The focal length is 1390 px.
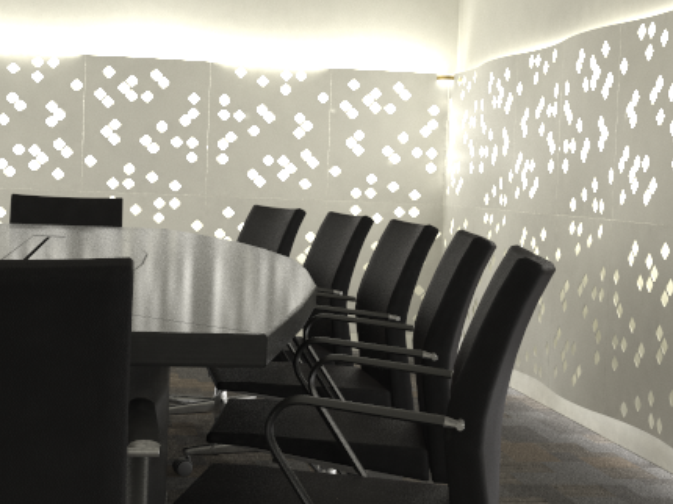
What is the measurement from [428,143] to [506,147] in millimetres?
1074

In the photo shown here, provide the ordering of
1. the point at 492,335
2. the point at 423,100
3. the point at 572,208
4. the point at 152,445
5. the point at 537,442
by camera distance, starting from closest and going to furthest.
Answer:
the point at 152,445 < the point at 492,335 < the point at 537,442 < the point at 572,208 < the point at 423,100

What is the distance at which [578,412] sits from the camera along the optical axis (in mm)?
5085

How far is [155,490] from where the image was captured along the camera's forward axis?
275 centimetres

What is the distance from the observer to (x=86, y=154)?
666cm

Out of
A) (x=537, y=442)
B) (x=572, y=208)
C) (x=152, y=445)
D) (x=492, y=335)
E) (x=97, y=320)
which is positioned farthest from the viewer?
(x=572, y=208)

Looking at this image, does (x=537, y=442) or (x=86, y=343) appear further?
(x=537, y=442)

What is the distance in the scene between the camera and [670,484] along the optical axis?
4062 mm

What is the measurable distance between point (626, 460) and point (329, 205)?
2792 millimetres

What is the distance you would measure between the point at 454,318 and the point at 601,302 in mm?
2302

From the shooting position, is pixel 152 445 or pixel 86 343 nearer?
pixel 86 343

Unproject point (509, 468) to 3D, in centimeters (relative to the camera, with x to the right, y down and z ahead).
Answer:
(52, 66, 420)

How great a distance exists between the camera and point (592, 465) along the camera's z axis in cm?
430

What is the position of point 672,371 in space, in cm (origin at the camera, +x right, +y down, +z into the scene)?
(99, 35, 408)

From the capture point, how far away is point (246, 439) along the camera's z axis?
2495 millimetres

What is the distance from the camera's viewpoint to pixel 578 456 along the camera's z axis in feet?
14.6

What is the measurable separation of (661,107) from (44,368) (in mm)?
3133

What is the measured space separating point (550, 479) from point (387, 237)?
101 cm

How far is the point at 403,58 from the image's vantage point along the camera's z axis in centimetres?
702

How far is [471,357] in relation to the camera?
5.83 feet

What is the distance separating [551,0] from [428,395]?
133 inches

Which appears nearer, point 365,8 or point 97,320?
point 97,320

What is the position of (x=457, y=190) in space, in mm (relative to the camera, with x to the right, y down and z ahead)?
(611, -311, 6970)
